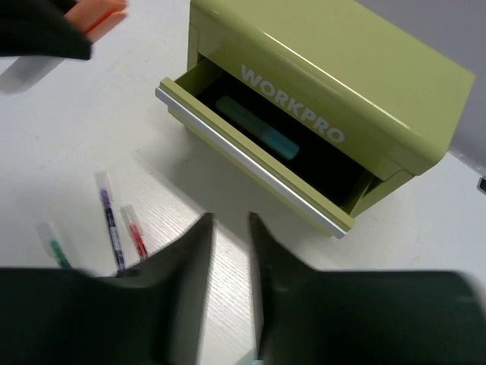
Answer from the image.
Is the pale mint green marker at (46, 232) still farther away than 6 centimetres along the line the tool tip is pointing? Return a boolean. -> True
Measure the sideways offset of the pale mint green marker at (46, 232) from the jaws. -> It's 23.1 centimetres left.
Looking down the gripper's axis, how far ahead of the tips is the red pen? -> 13.6 centimetres.
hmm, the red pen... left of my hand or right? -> Left.
